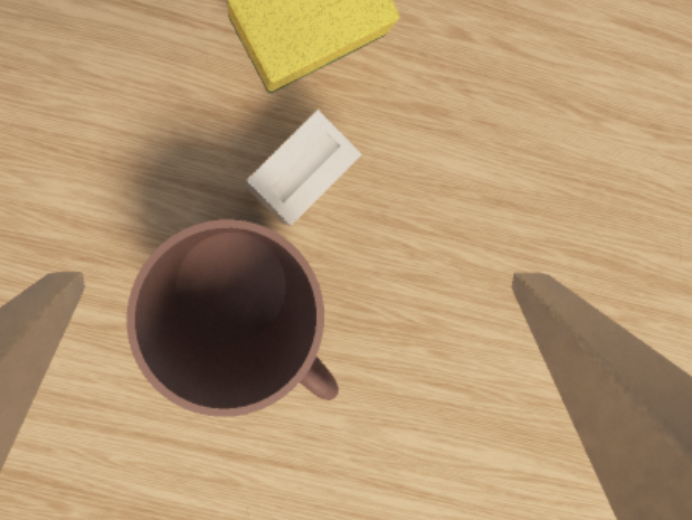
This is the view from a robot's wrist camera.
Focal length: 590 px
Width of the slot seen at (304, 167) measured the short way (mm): 13 millimetres
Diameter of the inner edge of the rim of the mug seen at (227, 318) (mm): 90 millimetres
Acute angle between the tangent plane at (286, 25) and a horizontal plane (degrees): 0°
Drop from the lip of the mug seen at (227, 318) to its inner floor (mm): 126 millimetres
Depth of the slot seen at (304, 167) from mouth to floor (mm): 5 millimetres
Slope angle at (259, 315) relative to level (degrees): 0°
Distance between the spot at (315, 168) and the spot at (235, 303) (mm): 120 millimetres
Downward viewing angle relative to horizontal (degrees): 79°
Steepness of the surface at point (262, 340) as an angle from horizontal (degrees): 84°
